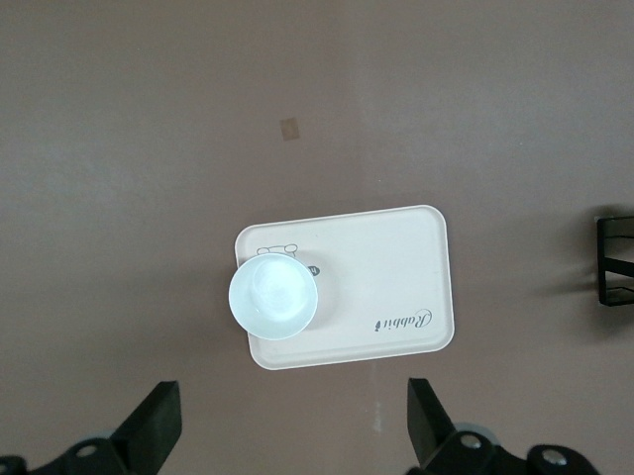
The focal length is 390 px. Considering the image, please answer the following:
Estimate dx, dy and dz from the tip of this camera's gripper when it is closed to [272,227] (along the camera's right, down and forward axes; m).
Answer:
(-0.058, -0.084, 0.396)

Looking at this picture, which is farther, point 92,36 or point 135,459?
point 92,36

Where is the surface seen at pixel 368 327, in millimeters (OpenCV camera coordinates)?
(72, 128, 577)

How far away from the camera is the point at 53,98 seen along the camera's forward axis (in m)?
0.541

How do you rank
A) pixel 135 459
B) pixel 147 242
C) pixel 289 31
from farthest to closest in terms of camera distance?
pixel 147 242
pixel 289 31
pixel 135 459

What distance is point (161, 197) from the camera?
557mm

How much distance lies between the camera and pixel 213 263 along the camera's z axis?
568 mm

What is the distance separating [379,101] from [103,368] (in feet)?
1.892

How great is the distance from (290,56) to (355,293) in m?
0.349

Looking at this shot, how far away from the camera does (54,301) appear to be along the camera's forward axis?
22.67 inches

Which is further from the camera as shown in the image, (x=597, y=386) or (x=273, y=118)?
(x=597, y=386)

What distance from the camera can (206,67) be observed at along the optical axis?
53.5 centimetres

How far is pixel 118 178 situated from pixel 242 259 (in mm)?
214

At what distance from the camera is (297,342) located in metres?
0.580

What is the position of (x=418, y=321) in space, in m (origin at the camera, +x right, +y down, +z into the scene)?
(0.148, 0.119, 0.575)

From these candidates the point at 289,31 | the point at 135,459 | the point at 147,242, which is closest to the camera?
the point at 135,459

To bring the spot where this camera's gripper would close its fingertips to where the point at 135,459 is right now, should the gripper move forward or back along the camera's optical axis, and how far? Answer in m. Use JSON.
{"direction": "back", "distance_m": 0.050}

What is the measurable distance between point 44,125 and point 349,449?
2.183ft

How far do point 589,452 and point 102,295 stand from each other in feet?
2.599

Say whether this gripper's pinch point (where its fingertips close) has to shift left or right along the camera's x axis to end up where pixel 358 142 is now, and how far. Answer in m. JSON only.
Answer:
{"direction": "right", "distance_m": 0.064}

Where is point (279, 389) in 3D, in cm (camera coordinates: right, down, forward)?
(-6.2, 22.8, 59.0)

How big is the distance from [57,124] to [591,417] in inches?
35.97

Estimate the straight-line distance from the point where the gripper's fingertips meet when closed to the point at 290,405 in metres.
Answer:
0.471

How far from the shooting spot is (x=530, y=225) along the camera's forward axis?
0.559 metres

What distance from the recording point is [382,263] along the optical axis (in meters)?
0.565

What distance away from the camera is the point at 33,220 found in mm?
561
